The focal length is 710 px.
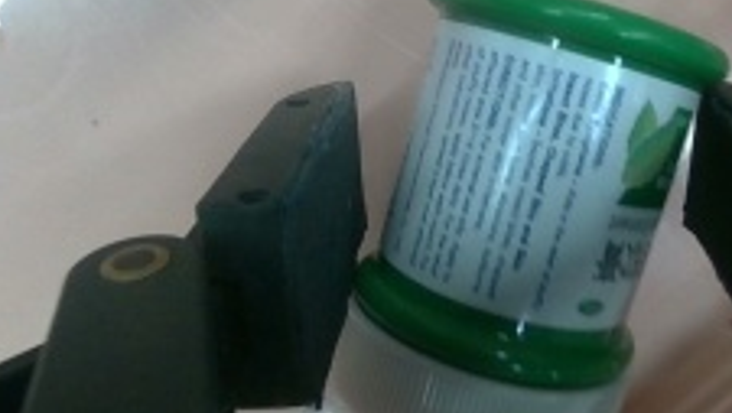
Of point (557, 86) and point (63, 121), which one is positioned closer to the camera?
point (557, 86)

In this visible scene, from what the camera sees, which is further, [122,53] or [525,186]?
[122,53]

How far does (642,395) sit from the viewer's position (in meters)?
0.121

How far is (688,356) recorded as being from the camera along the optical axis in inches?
4.66

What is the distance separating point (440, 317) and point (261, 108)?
0.159ft

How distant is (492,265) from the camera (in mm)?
78

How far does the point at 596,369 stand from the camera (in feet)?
0.270

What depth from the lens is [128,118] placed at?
11.5 centimetres

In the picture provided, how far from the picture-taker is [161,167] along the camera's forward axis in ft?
0.382

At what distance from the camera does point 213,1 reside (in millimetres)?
109

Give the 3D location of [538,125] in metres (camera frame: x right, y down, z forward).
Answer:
(0.019, -0.009, 0.075)

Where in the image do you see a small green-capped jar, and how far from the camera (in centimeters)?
(535, 222), 7.6 centimeters

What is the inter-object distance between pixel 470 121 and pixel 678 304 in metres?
0.063

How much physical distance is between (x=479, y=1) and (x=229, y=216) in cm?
3.5

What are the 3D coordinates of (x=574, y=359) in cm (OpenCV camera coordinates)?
(2.5, 1.8, 8.1)

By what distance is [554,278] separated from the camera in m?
0.078

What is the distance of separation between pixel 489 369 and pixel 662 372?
0.186 feet

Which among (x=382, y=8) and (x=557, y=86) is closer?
(x=557, y=86)
